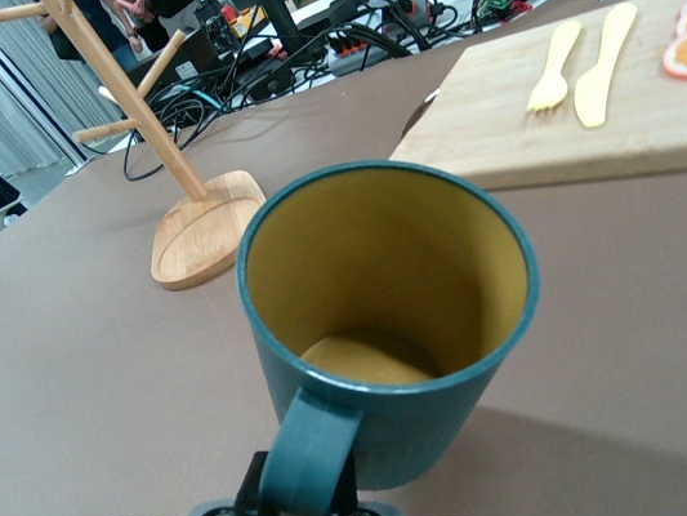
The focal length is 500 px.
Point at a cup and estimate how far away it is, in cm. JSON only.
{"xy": [388, 277], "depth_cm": 19.4}
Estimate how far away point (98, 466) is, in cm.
33.8
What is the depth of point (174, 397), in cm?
35.2
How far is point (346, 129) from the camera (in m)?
0.57
